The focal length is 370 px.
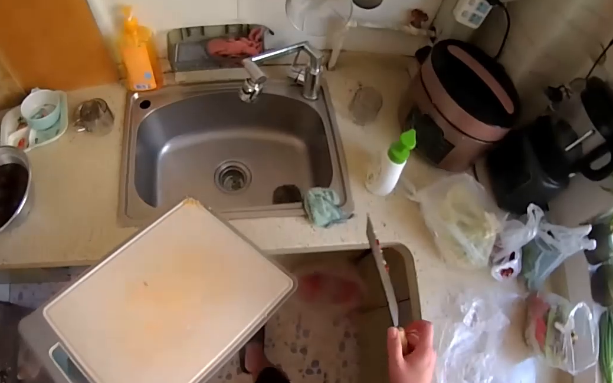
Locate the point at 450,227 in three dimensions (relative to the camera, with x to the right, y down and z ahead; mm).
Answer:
(355, 76, 839)

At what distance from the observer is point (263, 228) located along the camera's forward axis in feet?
2.662

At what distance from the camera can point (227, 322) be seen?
55.8cm

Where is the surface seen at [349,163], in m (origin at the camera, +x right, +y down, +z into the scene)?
(0.110, -0.072, 0.926)

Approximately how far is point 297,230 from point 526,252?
665mm

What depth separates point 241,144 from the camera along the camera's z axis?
3.582 ft

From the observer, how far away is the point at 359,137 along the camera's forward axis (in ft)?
3.171

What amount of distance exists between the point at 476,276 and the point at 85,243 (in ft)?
3.262

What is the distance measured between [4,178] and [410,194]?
1074 mm

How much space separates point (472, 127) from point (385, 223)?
1.053 feet

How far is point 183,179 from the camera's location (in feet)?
3.489

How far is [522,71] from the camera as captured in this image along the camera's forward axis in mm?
808

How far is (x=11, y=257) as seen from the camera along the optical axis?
2.267ft

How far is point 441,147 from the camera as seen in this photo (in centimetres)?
88.1

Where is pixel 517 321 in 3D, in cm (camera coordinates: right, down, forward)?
(60.5, 31.5, 83.6)

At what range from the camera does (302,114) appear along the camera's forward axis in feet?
3.470
